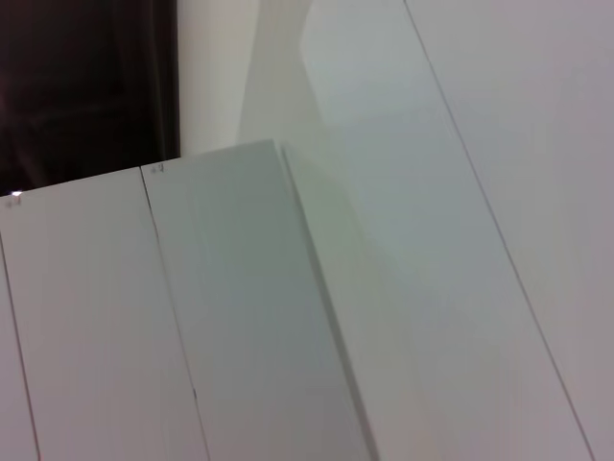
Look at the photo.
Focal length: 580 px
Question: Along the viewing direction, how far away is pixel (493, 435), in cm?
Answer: 80.4 cm from the camera.

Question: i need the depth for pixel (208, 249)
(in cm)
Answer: Depth: 151.1 cm.

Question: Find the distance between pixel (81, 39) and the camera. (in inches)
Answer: Close to 144.8 in.

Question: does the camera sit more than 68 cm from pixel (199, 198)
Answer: Yes.

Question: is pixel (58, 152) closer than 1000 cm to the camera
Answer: Yes.

